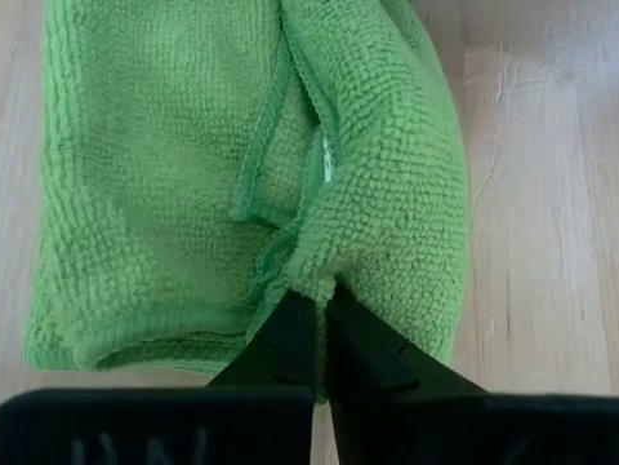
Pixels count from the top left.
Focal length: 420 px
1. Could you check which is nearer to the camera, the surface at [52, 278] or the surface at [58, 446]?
surface at [58, 446]
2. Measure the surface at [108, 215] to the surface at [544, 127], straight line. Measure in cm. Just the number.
12.9
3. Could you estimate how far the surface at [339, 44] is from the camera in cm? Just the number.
11.1
